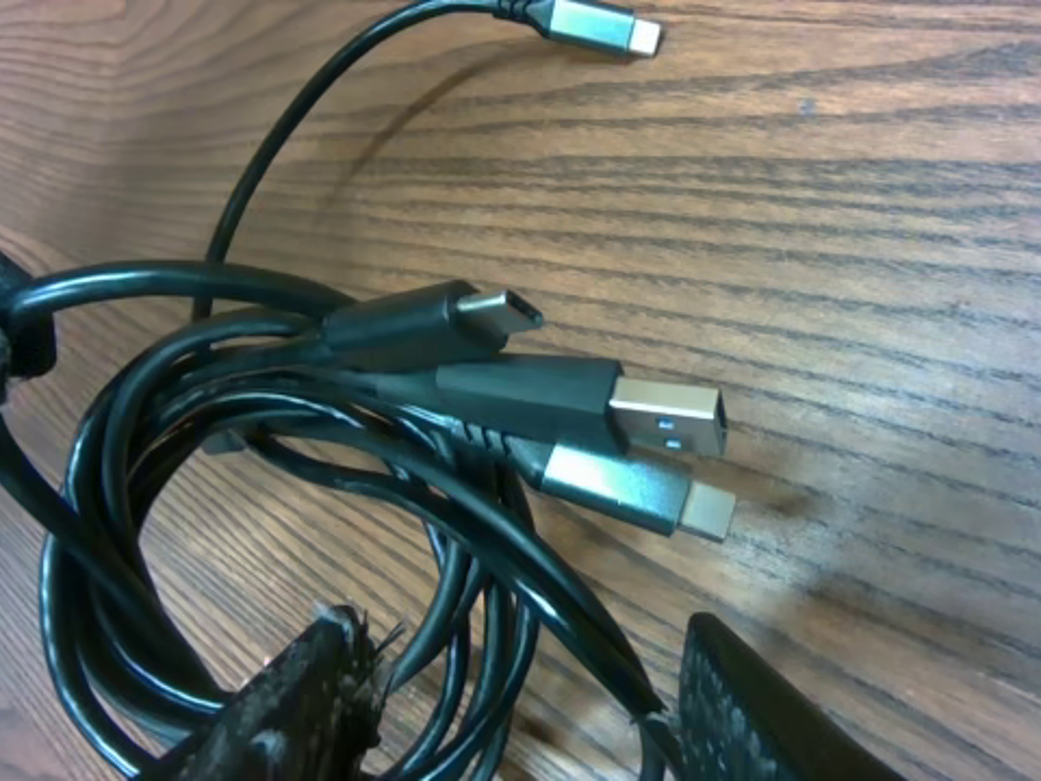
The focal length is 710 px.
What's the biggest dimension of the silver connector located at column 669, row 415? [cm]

about 1.4 centimeters

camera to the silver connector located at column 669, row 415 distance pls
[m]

about 0.087 meters

